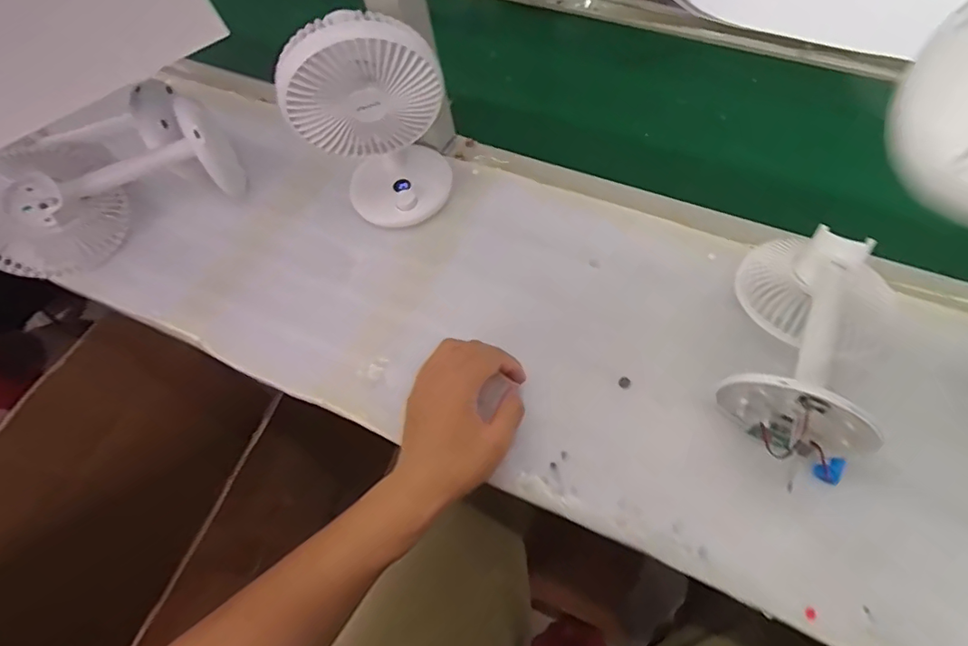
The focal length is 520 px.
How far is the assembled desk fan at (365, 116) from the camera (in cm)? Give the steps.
Edges: (368, 12), (370, 223)
Real size ≈ 20.1 cm
Size in the image = √((370 − 368)² + (223 − 12)²) = 211 px
Depth = focal length × real size / size in the image = 520 × 20.1 / 211 = 49.5 cm
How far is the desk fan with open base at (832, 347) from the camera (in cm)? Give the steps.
Edges: (841, 236), (817, 479)
Real size ≈ 19.9 cm
Size in the image = √((841 − 817)² + (479 − 236)²) = 244 px
Depth = focal length × real size / size in the image = 520 × 19.9 / 244 = 42.4 cm
